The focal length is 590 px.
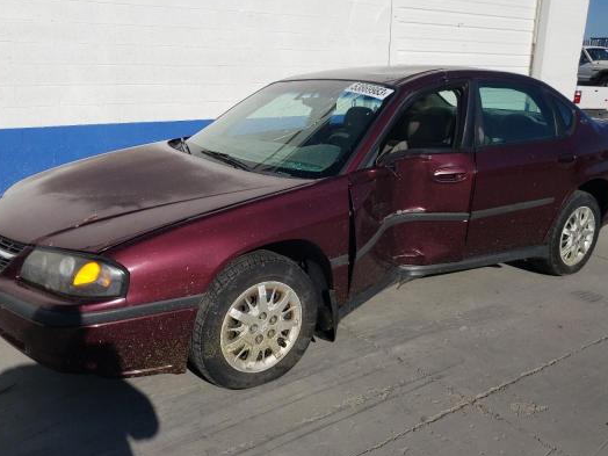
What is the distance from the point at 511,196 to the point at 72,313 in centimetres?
277

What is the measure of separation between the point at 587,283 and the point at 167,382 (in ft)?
10.4

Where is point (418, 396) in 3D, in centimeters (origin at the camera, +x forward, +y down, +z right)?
(288, 83, 56)

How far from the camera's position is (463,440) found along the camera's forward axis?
2.56 meters

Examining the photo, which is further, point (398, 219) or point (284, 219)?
point (398, 219)

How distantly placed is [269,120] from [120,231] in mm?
1588

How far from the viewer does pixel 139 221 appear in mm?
2583

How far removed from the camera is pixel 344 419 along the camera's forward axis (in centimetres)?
269

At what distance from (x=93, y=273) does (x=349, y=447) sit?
4.25 feet

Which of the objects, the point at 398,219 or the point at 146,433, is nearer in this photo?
the point at 146,433

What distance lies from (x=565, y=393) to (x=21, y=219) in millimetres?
2798

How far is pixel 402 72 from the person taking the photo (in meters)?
3.77

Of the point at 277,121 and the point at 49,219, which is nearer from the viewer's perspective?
the point at 49,219

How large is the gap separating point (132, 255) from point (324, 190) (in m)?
1.03

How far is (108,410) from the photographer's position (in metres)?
2.73

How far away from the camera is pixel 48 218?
2.75 metres

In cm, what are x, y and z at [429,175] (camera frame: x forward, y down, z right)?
(349, -31, 75)

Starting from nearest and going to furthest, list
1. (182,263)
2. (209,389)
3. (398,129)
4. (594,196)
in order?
(182,263)
(209,389)
(398,129)
(594,196)

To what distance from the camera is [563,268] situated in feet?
14.5

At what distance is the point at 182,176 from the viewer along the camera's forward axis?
3.13 m

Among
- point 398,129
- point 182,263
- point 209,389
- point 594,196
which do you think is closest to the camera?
point 182,263

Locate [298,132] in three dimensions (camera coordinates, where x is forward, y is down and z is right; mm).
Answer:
(3472, -563, -31)

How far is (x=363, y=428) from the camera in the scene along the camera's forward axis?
2621 millimetres
